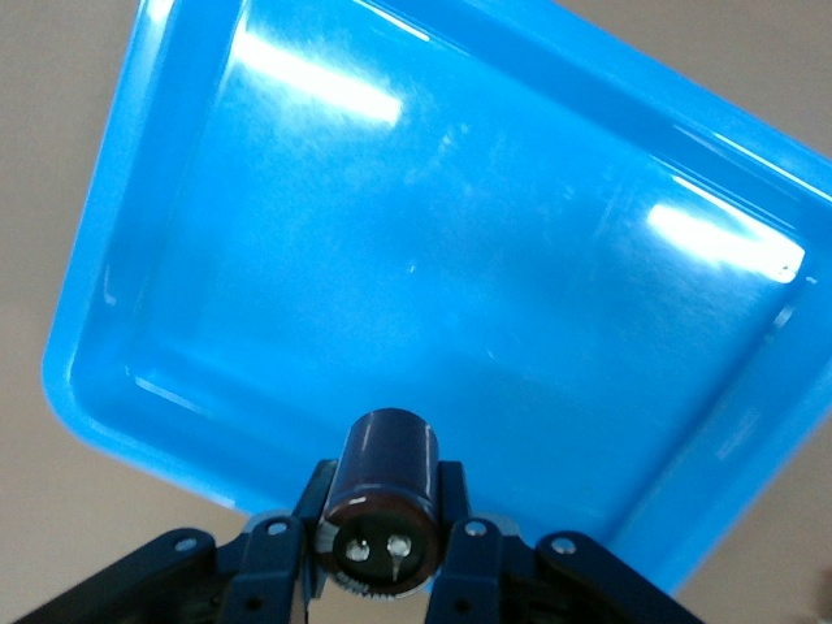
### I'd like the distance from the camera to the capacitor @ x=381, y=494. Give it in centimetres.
12.0

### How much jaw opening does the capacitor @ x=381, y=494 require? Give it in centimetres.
2.8

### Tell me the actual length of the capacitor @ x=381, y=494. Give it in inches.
2.0

